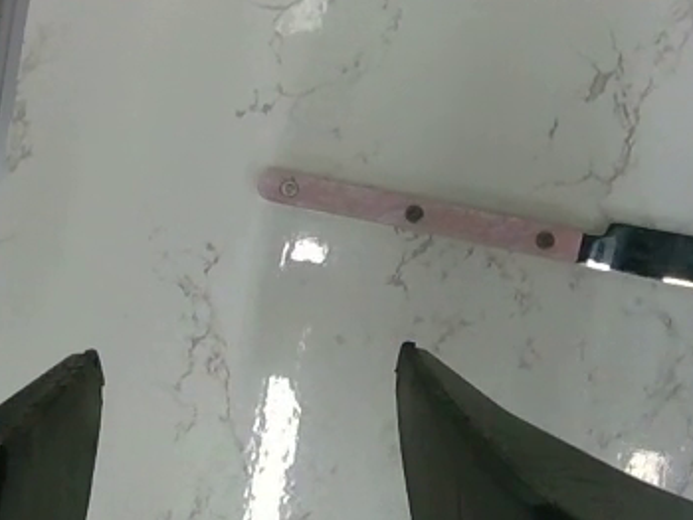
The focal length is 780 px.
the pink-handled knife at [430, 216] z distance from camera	285 mm
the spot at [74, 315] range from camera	295 mm
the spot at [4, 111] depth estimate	308 mm
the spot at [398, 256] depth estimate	290 mm
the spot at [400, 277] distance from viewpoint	291 mm
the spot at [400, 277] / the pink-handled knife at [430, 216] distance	25 mm
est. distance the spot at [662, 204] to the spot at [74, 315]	221 mm
